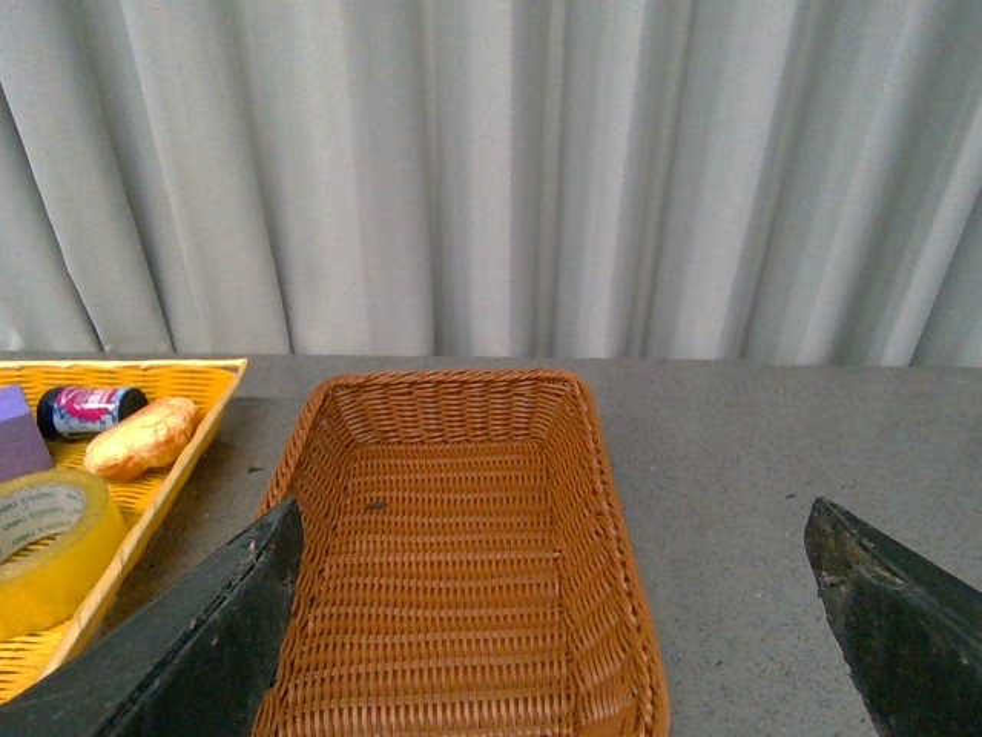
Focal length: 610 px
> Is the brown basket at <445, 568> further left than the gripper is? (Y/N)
Y
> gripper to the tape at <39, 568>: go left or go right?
left
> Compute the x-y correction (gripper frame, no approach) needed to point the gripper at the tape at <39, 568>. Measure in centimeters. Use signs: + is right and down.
[-28.9, 22.1]
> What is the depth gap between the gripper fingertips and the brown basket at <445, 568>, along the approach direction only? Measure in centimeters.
22.5
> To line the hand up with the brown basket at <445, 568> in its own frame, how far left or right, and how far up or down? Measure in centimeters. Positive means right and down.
[-4.1, 25.9]
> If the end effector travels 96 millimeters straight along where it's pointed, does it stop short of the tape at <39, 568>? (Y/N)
Y
